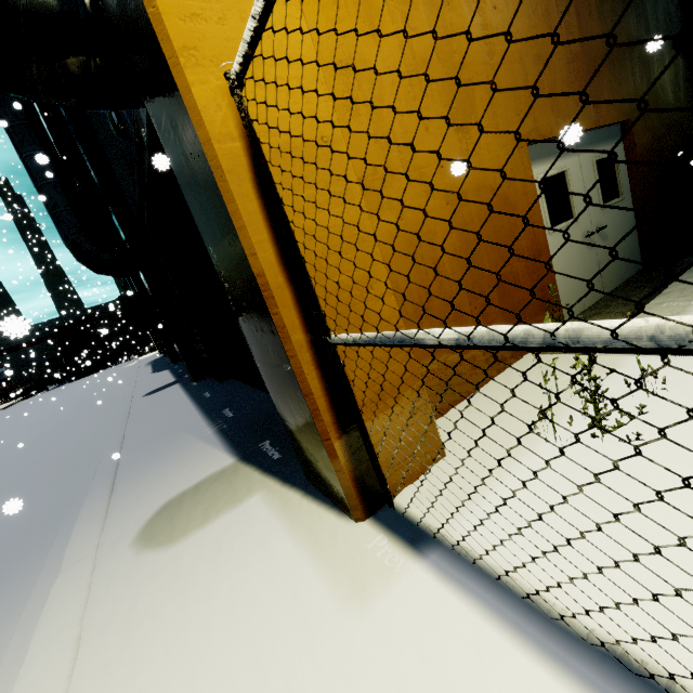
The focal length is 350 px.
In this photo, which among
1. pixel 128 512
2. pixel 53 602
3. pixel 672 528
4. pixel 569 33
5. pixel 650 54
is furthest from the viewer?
pixel 650 54

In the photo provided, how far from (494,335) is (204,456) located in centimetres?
472

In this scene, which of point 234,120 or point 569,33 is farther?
point 569,33

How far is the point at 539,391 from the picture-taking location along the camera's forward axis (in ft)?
11.3

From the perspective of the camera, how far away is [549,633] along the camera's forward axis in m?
1.52

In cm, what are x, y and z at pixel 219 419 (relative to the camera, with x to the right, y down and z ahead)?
(-232, 133, 630)

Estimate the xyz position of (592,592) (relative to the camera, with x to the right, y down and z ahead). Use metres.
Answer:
(1.14, 1.14, 1.61)

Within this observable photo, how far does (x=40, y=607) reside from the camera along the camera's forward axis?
326 cm

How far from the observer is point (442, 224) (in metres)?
3.59

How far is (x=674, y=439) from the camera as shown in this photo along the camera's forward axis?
2295 mm

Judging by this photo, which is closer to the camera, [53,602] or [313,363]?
[313,363]

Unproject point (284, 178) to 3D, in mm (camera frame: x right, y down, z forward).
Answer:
(-397, -1072, 2207)

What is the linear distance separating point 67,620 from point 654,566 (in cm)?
381

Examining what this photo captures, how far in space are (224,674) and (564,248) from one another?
586cm

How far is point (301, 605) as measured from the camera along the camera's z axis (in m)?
2.08

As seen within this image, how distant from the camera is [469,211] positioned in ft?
12.4

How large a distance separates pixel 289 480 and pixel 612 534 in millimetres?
2595

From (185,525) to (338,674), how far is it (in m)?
2.27

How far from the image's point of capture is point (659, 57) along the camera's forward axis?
6.16 m

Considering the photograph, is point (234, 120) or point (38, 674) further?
point (38, 674)

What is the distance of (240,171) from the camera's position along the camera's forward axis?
2.07m

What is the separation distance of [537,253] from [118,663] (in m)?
5.47

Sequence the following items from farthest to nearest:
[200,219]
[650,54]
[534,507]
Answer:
[650,54] → [200,219] → [534,507]
